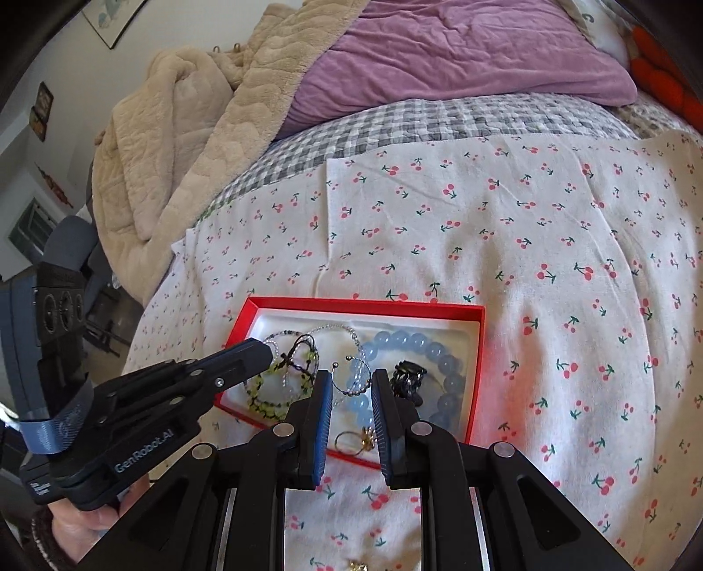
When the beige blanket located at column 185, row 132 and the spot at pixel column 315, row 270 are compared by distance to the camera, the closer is the spot at pixel column 315, row 270.
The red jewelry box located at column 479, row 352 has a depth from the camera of 0.13 meters.
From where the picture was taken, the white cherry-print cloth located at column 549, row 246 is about 0.16 meters away.
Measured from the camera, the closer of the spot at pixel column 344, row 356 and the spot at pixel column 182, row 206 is the spot at pixel column 344, row 356.
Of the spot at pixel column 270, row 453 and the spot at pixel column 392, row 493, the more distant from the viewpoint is the spot at pixel column 392, row 493.
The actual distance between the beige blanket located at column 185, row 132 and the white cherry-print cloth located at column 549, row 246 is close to 0.84 meters.
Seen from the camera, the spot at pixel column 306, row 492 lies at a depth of 0.16 meters.
